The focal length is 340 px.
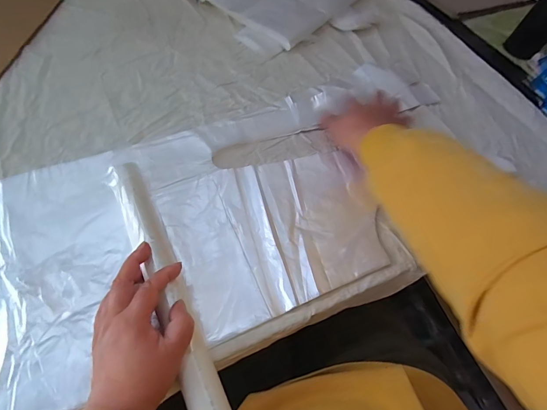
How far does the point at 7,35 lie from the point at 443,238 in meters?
0.73

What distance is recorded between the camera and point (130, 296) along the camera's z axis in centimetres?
34.3

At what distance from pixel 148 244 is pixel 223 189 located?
137 millimetres

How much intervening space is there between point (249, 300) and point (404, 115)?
15.71 inches

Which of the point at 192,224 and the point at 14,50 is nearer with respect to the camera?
the point at 192,224

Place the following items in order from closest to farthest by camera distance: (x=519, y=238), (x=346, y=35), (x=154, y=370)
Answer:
(x=519, y=238)
(x=154, y=370)
(x=346, y=35)

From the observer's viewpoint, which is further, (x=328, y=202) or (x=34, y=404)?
(x=328, y=202)

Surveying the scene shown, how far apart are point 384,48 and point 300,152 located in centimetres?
31.0

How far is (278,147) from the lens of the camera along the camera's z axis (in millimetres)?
533

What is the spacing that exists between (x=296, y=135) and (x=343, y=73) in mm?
179

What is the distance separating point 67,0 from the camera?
62.1cm

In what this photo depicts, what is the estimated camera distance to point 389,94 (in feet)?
1.98

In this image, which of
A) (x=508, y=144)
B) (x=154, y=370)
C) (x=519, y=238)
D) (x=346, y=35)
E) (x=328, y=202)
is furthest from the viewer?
(x=346, y=35)

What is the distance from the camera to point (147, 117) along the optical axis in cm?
52.7

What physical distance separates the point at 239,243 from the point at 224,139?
0.17m

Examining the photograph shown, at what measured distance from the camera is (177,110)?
54.2 cm

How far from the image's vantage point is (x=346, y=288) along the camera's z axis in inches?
17.20

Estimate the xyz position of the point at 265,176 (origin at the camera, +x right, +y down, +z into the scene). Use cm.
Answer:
(-1.4, -4.1, 49.7)

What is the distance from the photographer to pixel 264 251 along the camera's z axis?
0.44 m

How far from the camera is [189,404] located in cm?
33.0

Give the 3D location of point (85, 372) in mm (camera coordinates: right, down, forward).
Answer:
(-200, 177, 351)

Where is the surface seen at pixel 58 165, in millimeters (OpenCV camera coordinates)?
(-301, -56, 451)

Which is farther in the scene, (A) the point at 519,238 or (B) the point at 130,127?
(B) the point at 130,127
